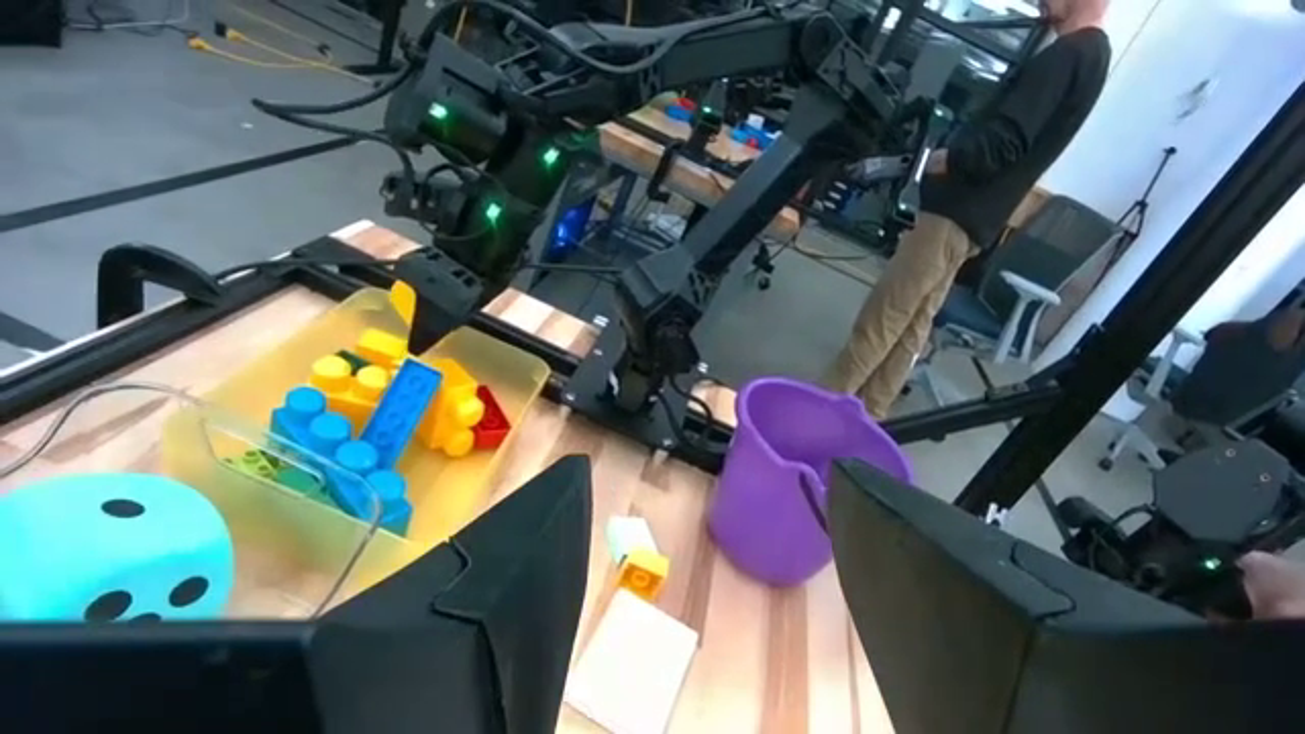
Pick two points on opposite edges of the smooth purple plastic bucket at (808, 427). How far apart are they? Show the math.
Actual size ≈ 18.5 cm
Edges: (717, 543), (858, 402)
Size in the image = sqrt((858 - 717)^2 + (543 - 402)^2) = 199 px
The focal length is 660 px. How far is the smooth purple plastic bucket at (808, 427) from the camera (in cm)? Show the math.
Distance from the camera = focal length * actual size / size in the image = 660 * 18.5 / 199 = 61.4 cm
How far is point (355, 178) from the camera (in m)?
2.851
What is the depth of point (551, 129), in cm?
46.8
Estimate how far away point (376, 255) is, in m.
0.767
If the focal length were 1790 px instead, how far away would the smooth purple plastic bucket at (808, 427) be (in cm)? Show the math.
Distance from the camera = focal length * actual size / size in the image = 1790 * 18.5 / 199 = 166.4 cm
